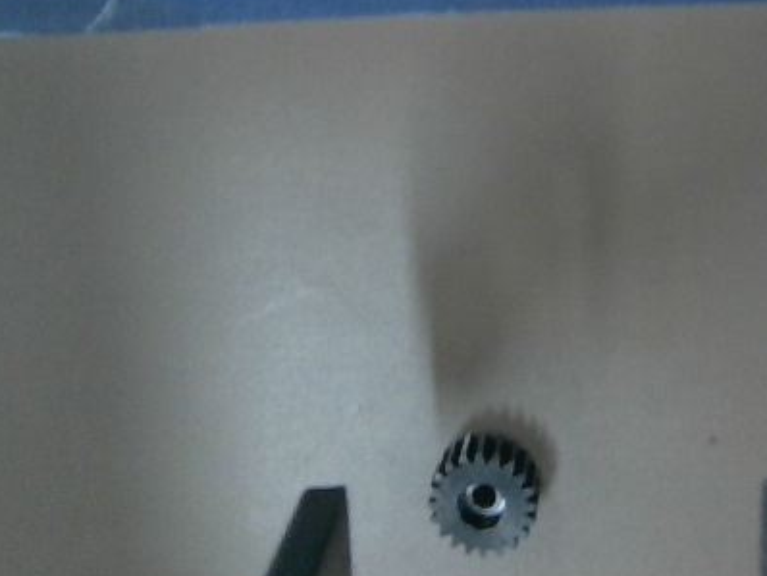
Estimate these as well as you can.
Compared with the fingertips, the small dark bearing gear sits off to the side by 1.2 centimetres left.
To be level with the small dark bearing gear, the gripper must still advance 2.1 centimetres.
